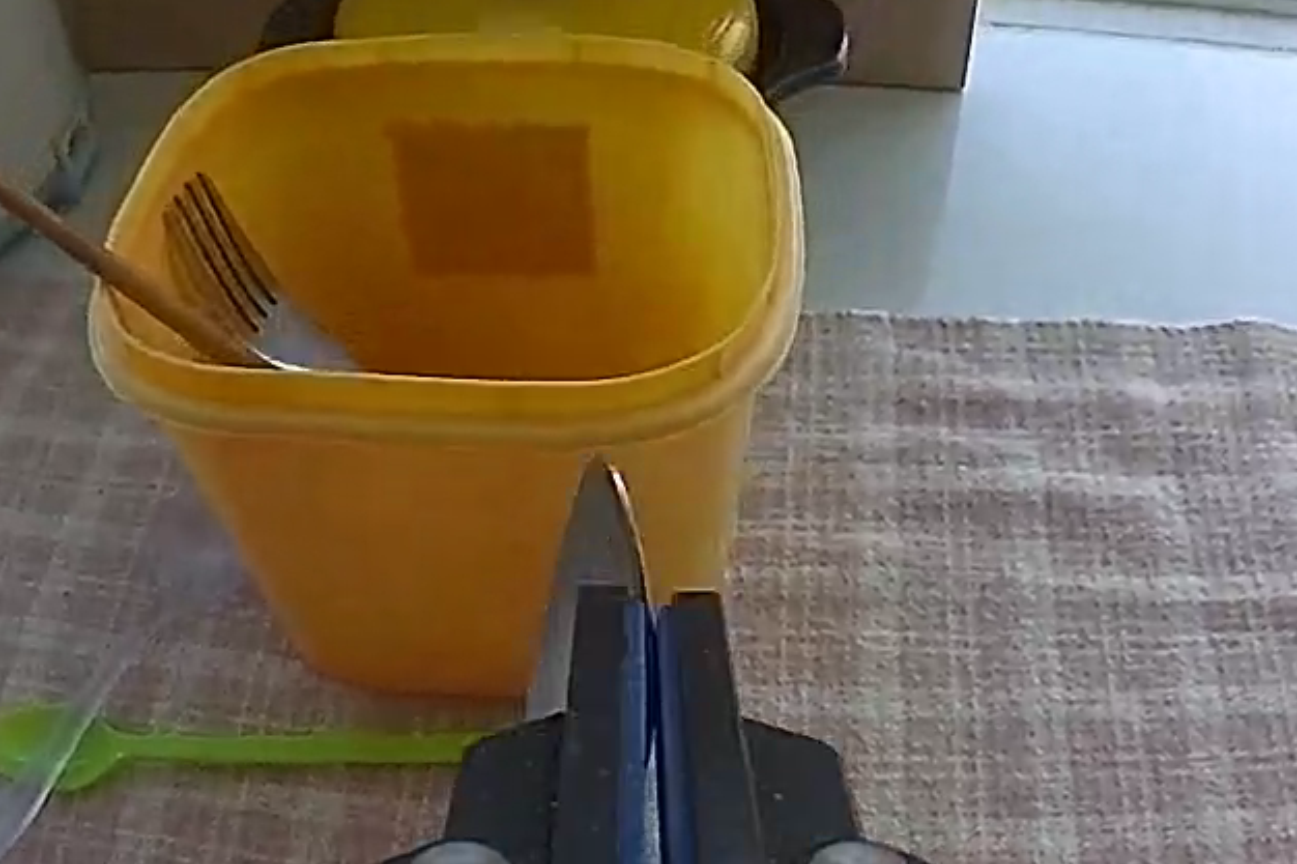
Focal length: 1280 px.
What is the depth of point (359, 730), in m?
0.326
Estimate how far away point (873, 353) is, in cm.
42.2
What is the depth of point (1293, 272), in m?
0.454
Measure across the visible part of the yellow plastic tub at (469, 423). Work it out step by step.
Physical span ~ 13.4 cm
Edges: (98, 365), (780, 365)
Span in the image = 780 - 98 = 682 px
